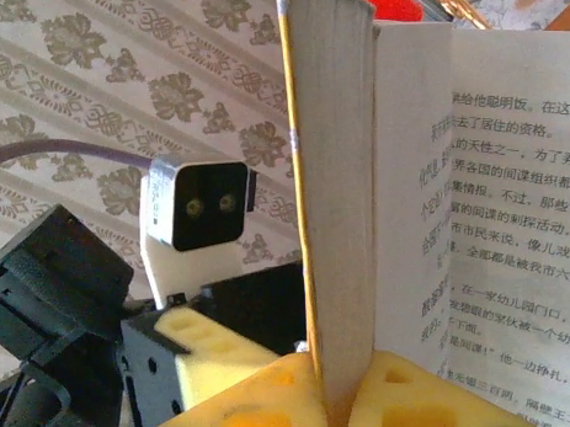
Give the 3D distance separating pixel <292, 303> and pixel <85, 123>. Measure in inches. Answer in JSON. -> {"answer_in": 18.5}
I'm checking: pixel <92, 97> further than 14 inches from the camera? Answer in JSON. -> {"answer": true}
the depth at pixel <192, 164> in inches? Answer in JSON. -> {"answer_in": 8.7}
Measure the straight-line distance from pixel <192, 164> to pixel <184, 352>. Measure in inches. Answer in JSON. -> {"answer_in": 3.5}
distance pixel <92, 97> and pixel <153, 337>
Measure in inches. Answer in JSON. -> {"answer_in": 20.7}
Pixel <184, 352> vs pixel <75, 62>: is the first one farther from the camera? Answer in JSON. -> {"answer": false}
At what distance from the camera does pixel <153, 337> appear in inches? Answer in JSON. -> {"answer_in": 6.8}
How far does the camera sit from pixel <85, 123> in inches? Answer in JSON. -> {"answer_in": 24.6}
